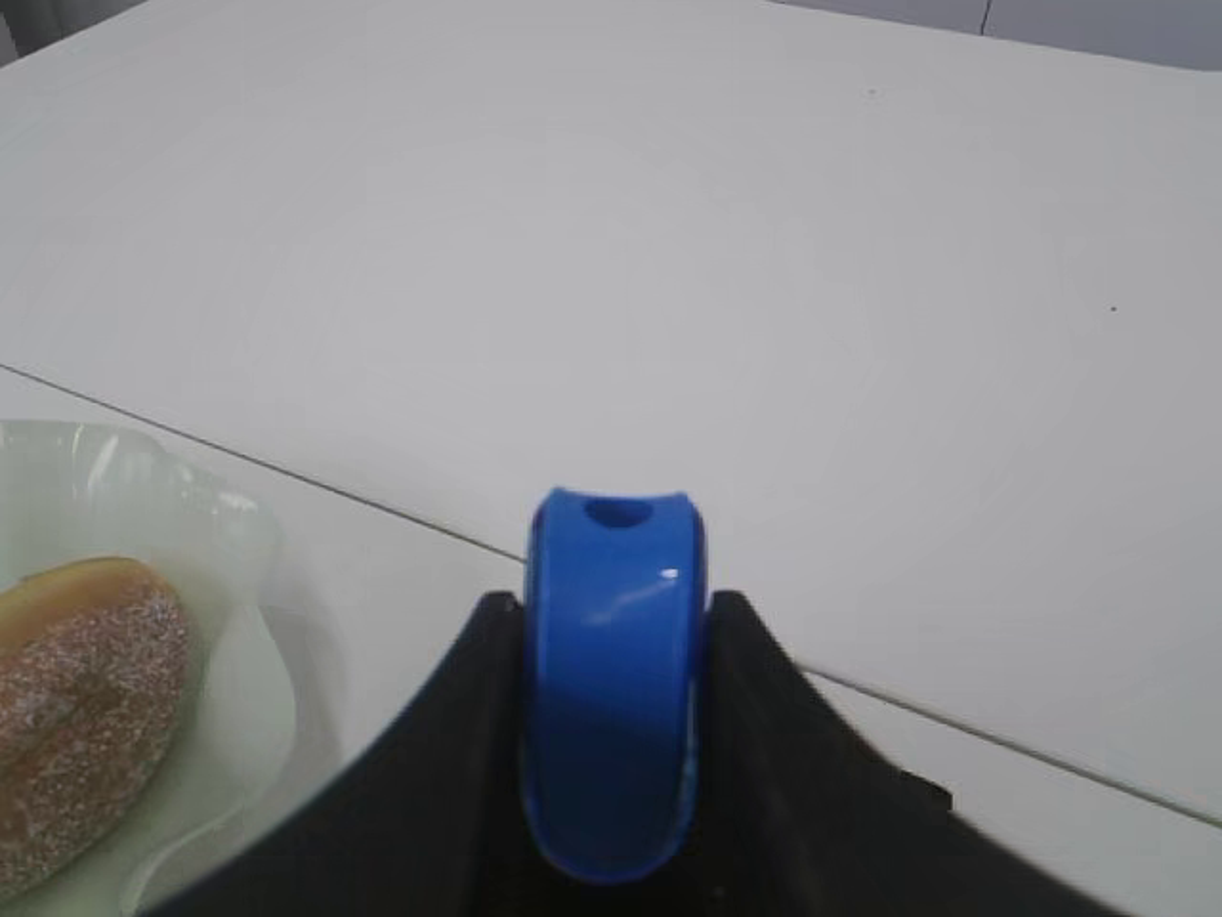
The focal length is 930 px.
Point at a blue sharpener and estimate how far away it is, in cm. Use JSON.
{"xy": [613, 564], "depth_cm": 10.0}
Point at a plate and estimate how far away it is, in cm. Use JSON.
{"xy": [86, 488], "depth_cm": 31.4}
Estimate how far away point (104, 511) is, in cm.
31.3
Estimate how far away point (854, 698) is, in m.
0.29
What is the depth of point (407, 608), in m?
0.32
